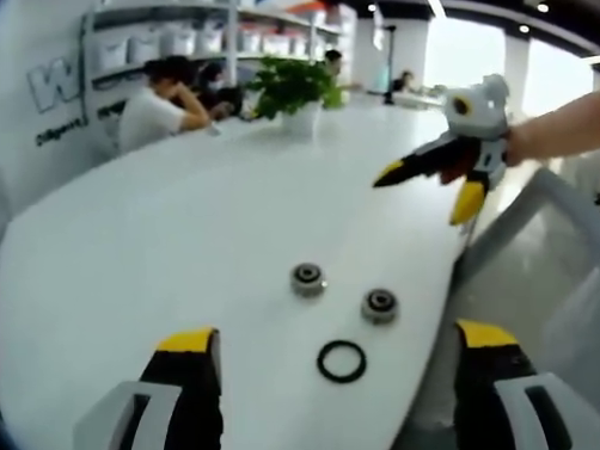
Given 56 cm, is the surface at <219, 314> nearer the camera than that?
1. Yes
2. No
1. Yes
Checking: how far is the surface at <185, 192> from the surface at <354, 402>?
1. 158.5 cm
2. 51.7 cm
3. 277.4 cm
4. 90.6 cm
2. 51.7 cm
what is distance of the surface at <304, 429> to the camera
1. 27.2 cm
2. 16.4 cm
2. 16.4 cm
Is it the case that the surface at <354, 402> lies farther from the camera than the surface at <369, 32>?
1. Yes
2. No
2. No
